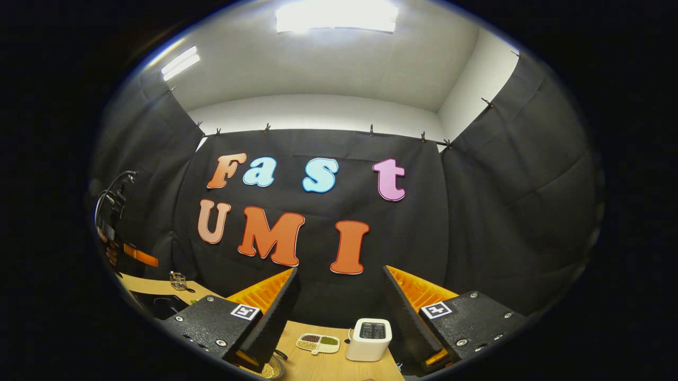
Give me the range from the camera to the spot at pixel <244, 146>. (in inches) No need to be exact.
41 in
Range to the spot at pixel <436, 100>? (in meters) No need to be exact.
1.90 m
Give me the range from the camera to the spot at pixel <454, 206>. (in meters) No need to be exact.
0.75 m
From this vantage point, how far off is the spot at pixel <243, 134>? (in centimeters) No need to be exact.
113 cm
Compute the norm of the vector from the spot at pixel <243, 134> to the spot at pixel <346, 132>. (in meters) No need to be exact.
0.82 m
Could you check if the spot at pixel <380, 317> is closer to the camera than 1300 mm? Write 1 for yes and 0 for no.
1
